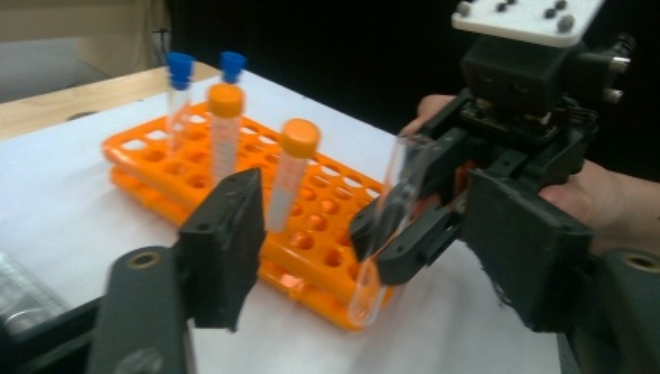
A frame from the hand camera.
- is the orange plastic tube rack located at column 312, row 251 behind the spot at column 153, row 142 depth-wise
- Nope.
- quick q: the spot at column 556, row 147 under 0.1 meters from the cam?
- Nope.
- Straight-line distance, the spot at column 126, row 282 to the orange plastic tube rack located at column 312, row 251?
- 163 millimeters.
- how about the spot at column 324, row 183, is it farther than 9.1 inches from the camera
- Yep.
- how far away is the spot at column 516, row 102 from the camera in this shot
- 163 millimeters.
